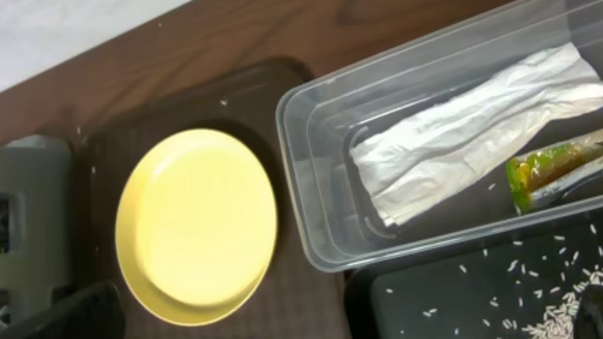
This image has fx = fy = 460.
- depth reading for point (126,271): 48.2 centimetres
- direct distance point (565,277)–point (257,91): 32.0 centimetres
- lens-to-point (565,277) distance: 32.6 centimetres
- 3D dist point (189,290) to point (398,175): 23.7 centimetres
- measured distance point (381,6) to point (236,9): 16.2 centimetres
